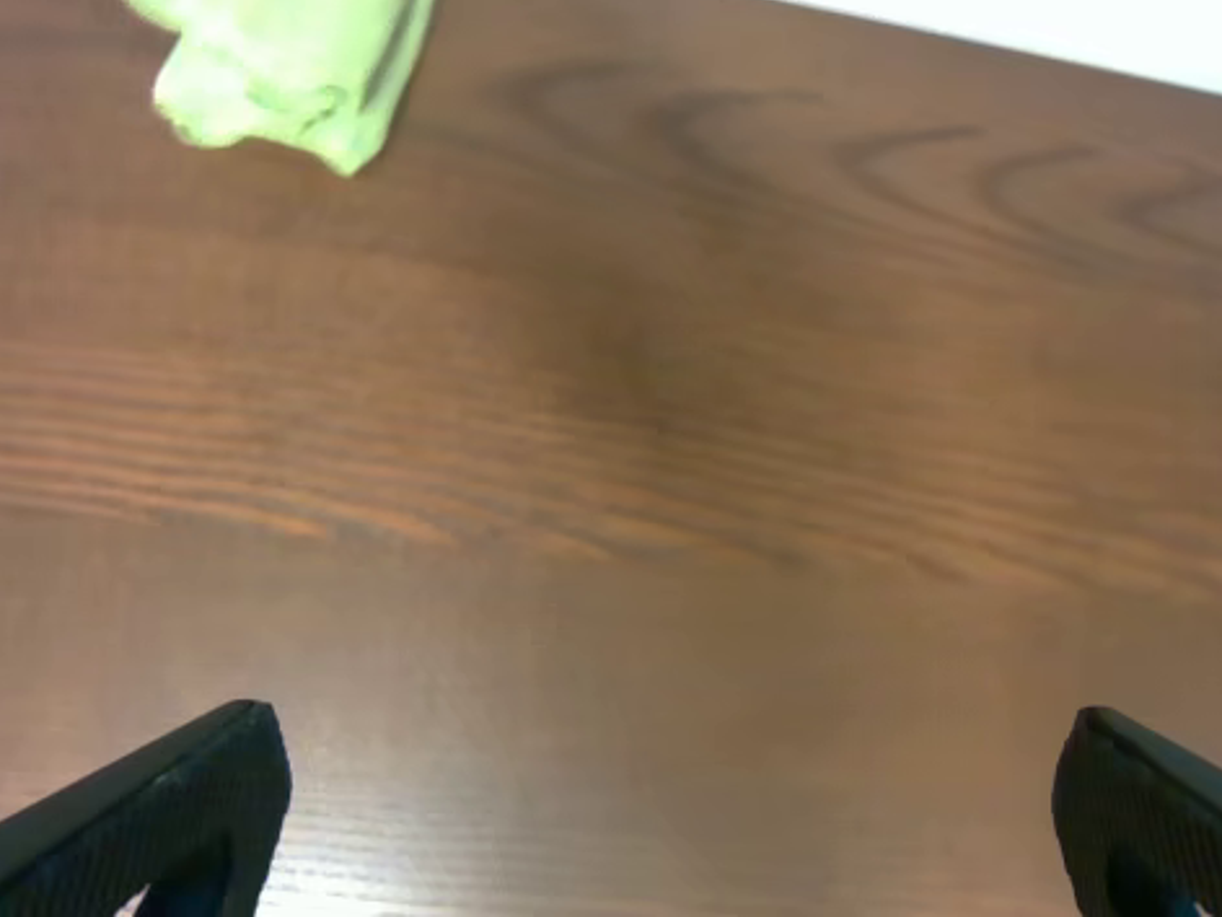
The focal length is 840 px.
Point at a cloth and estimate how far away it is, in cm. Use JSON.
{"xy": [291, 60], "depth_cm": 39.9}
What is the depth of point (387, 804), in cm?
37.8
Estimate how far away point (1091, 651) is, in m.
0.471
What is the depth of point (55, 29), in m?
0.421
